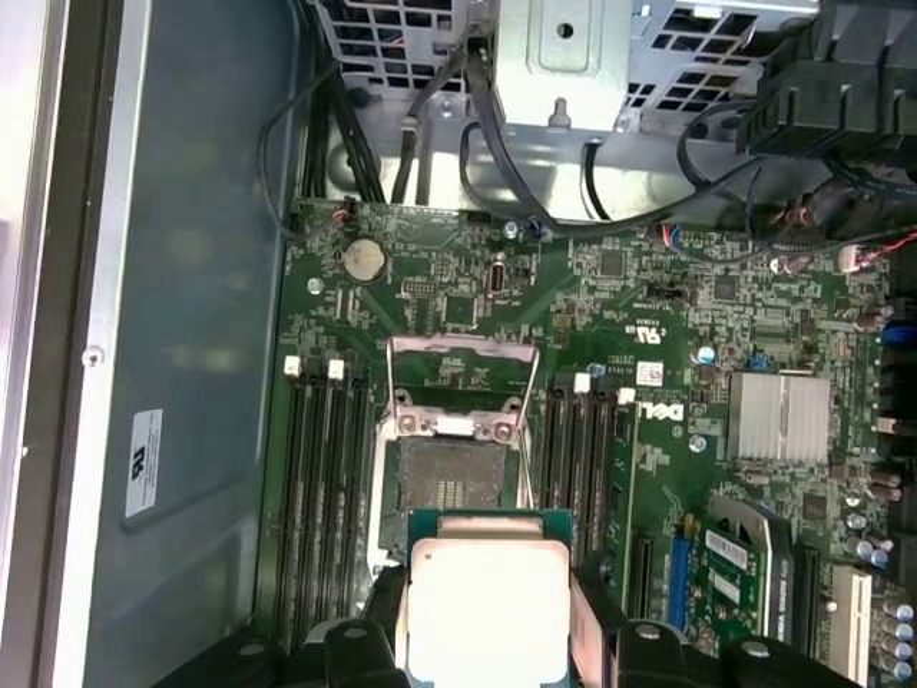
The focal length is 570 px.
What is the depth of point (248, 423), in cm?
25.6
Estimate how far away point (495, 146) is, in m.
0.221
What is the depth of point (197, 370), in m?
0.200
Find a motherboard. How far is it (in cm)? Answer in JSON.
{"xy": [727, 361], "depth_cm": 28.4}
